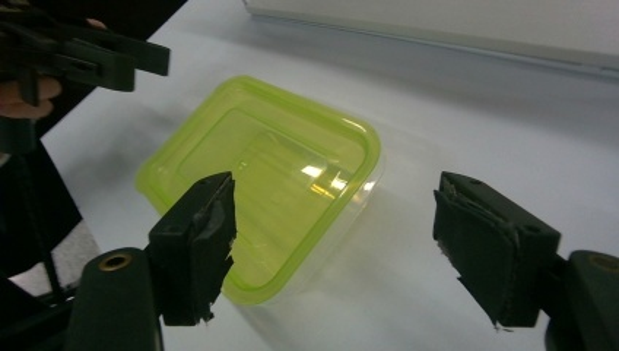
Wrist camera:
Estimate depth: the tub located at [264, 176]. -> 242 millimeters
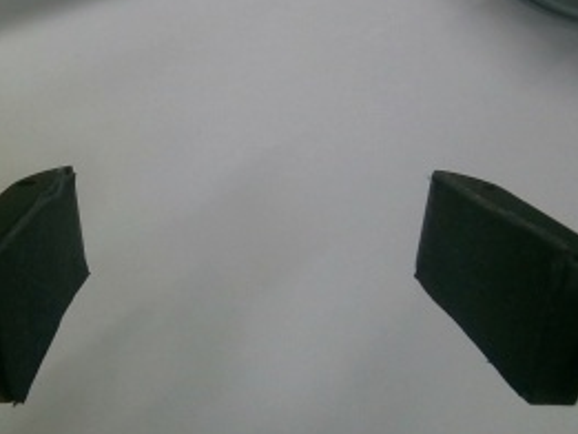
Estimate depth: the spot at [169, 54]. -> 197 millimeters
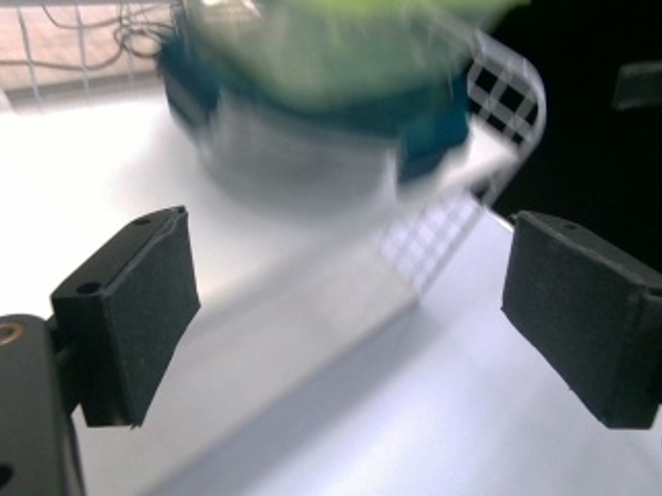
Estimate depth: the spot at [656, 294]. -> 75 millimeters
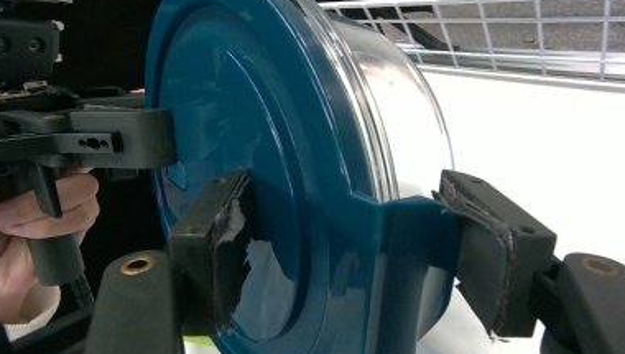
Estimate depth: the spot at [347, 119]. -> 70 millimeters
